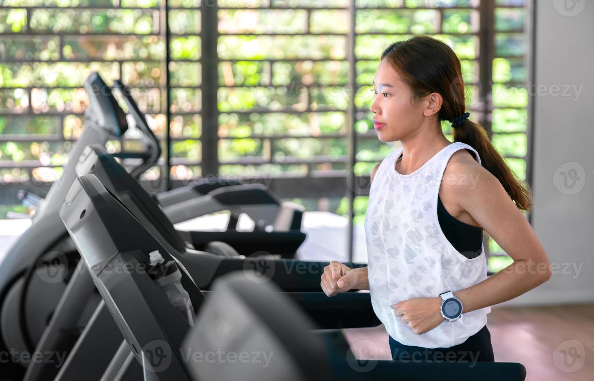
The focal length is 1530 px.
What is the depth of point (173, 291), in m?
2.78
